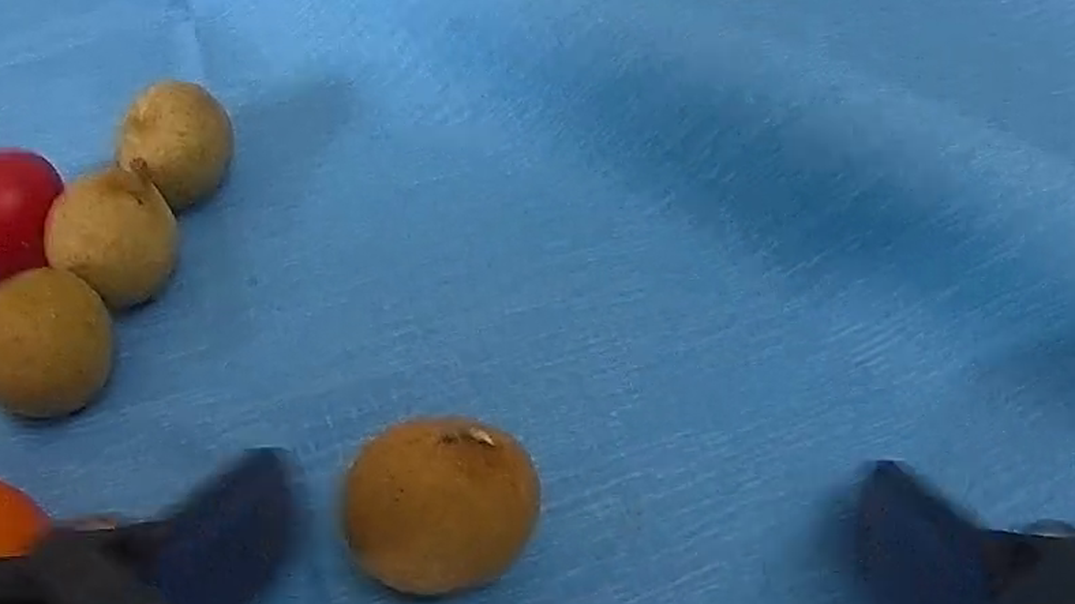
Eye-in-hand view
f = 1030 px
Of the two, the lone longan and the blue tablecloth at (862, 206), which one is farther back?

blue tablecloth

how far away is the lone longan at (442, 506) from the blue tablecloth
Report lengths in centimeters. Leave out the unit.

8.9

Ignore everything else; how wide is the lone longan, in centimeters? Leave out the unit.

2.8

